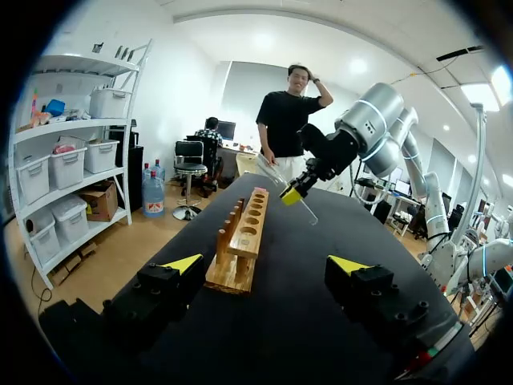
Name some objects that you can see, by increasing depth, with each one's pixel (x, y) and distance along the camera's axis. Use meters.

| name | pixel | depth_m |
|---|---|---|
| wooden test tube rack | [231, 270] | 0.237 |
| blue plastic container | [153, 194] | 1.454 |
| black office chair | [188, 155] | 1.683 |
| computer monitor | [401, 187] | 2.203 |
| black office chair | [208, 184] | 2.358 |
| computer monitor | [226, 129] | 2.602 |

